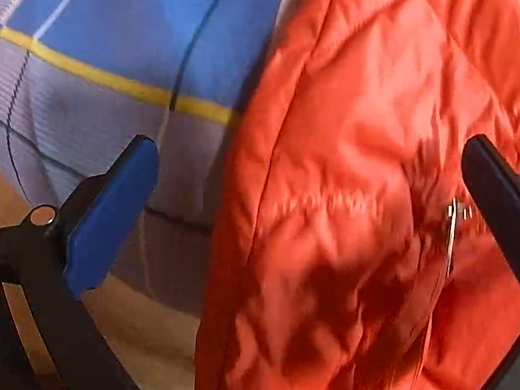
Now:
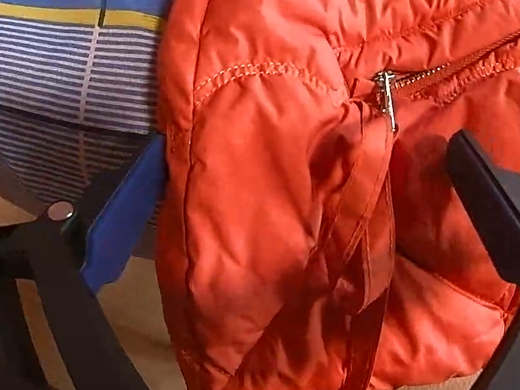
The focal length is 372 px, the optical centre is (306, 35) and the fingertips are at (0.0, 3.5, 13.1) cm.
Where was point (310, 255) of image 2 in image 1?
[341, 368]
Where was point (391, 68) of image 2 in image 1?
[462, 199]
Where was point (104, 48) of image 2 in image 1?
[173, 134]
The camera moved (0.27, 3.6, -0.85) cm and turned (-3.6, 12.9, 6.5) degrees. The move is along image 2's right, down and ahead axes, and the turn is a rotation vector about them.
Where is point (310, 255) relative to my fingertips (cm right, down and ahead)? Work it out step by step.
Match in image 1: (341, 368)
Lens distortion: too large to triangulate
Depth ≈ 10.2 cm
Right of the camera ≈ 0.1 cm
Down from the camera ≈ 6.9 cm
Offset = (right, down, depth) - fingertips = (0.1, 6.9, 10.2) - (0.0, 3.5, 13.1) = (0.1, 3.4, -2.9) cm
If I closed now, would that point be between the fingertips? no
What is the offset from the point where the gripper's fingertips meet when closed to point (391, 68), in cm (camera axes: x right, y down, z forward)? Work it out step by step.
Match in image 1: (462, 199)
Lens distortion: too large to triangulate
Depth ≈ 14.4 cm
Right of the camera = (x - centre x) · depth / focal length = (391 - 306) · 14.4 / 372 = 3.3 cm
Down from the camera = (y - centre y) · depth / focal length = (68 - 35) · 14.4 / 372 = 1.3 cm
Offset = (right, down, depth) - fingertips = (3.3, 1.3, 14.4) - (0.0, 3.5, 13.1) = (3.3, -2.2, 1.3) cm
If I closed now, would that point be between the fingertips? no
